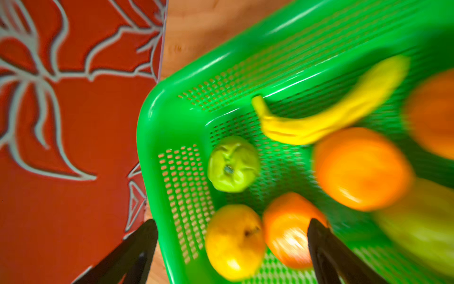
Question: If the banana were slid right in the camera's view with the gripper held still, would the two get closer?
Answer: no

Question: To crop the orange seen at (364, 174) out of the photo while keeping the banana, which edge should you trim from: bottom or top?
Answer: bottom

Question: If the image gets a direction arrow showing which way the banana must move to reach the gripper, does it point left or right?
Answer: left

Question: Would the test x > width / 2 evaluate to true for the green basket seen at (298, 59)?
Answer: yes

